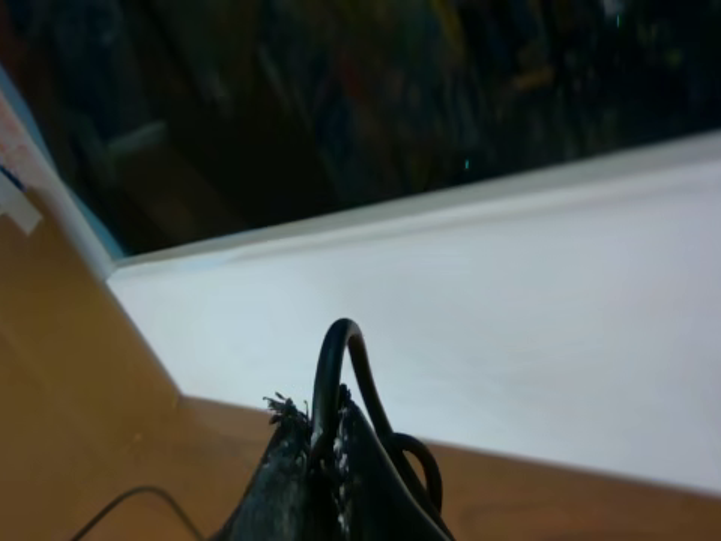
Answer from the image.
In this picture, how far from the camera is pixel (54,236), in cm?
100.4 centimetres
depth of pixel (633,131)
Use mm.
431 millimetres
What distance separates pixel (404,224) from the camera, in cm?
56.5 centimetres
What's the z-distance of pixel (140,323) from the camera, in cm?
108.3 centimetres
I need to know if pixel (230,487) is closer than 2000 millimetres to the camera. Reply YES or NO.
YES
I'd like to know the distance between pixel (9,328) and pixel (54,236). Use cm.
21.4 centimetres
